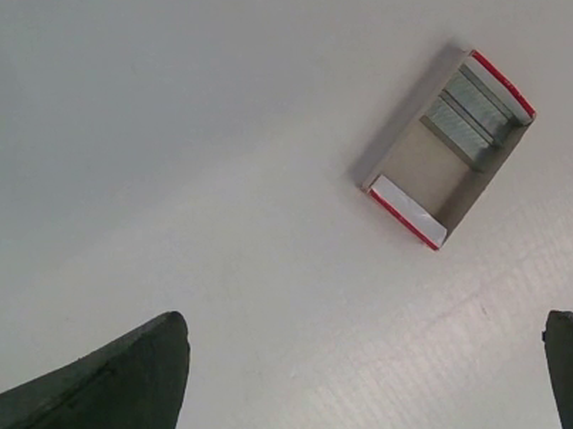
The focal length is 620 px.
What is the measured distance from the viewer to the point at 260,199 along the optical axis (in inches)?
8.84

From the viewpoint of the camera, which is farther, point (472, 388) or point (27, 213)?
point (472, 388)

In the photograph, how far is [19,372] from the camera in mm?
215

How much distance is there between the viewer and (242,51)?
0.218 meters

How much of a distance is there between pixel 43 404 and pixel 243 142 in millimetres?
140

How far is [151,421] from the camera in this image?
0.126m

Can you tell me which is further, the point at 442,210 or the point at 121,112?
the point at 442,210

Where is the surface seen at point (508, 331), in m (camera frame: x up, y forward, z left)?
(-0.051, 0.253, -0.096)

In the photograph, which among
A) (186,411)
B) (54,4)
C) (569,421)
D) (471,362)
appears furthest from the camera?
(471,362)

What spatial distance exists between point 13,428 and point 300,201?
0.153 metres

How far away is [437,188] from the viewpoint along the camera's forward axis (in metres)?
0.237

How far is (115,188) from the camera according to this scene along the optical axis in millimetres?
215

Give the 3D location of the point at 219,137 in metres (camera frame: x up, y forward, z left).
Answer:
(0.026, 0.220, 0.022)

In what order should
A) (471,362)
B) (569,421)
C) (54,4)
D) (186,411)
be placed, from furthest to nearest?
(471,362) → (186,411) → (54,4) → (569,421)

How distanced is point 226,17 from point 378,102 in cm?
6.1

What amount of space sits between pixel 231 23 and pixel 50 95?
2.45 inches

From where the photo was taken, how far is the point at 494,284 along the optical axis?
24.9 cm

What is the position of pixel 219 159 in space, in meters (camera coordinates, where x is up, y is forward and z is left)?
(0.019, 0.220, 0.022)

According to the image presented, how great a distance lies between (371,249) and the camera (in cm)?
23.5

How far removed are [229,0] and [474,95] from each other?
0.313ft

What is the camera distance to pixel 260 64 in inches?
8.64

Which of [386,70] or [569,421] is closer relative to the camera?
[569,421]

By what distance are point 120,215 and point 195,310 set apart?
0.137 ft
